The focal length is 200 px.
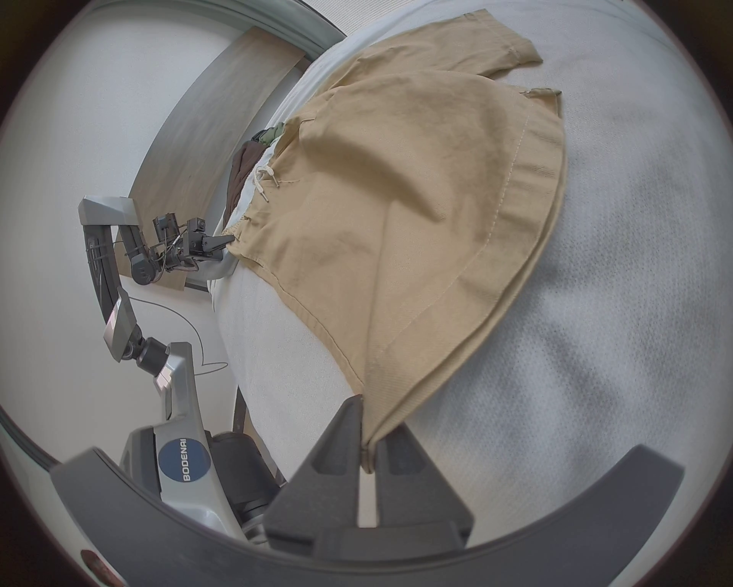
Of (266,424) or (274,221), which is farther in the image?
(274,221)

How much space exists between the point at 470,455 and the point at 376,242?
134 mm

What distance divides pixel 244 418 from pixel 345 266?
5.278 feet

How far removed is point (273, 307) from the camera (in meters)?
0.226

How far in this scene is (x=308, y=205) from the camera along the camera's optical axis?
0.642ft

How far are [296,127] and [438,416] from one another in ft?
1.162

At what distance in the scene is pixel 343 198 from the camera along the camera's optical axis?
163mm

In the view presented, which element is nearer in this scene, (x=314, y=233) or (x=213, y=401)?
(x=314, y=233)

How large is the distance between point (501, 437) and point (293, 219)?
25.2cm

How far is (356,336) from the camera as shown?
0.128 m

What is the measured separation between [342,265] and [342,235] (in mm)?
24

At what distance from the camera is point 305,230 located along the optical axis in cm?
18.1

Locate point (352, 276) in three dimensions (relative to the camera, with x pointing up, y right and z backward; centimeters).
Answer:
(1.3, -1.0, -14.2)

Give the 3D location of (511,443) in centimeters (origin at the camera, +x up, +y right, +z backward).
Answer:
(-6.4, 6.3, -6.1)

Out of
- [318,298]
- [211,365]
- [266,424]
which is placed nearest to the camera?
[318,298]

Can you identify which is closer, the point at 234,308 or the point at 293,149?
the point at 293,149

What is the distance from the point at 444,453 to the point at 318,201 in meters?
0.222

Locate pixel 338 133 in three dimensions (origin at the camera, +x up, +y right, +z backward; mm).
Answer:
(144, -25, -145)

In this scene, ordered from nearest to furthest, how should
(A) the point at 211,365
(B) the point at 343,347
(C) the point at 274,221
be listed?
1. (B) the point at 343,347
2. (C) the point at 274,221
3. (A) the point at 211,365

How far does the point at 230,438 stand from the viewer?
268mm

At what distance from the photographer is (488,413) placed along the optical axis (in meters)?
0.071

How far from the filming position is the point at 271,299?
23.4cm

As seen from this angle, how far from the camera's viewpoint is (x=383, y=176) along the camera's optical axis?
0.126 meters
